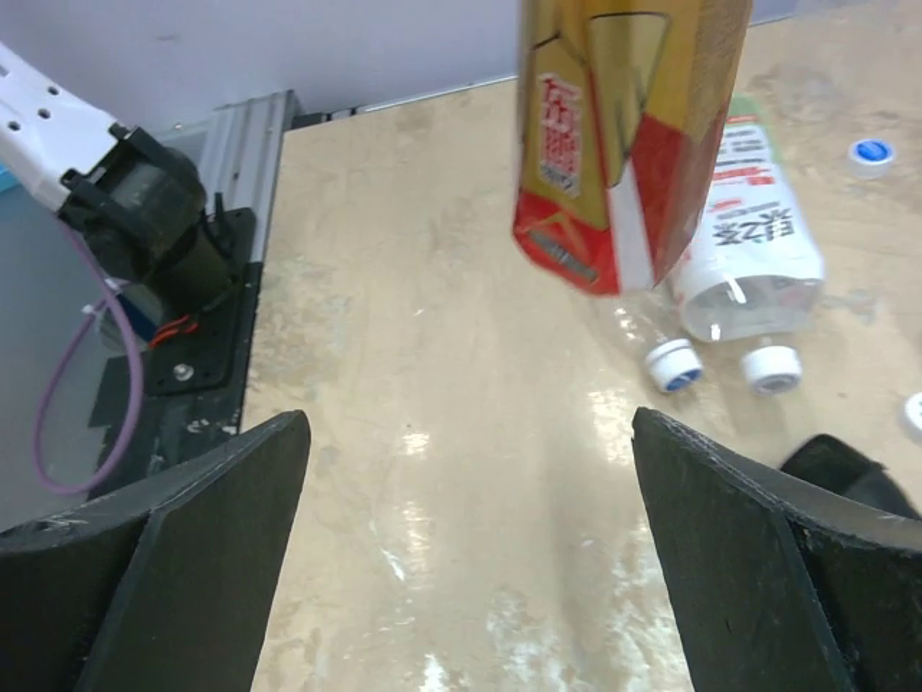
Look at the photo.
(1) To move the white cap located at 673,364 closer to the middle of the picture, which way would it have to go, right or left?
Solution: left
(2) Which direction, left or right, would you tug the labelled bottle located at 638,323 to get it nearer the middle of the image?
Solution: left
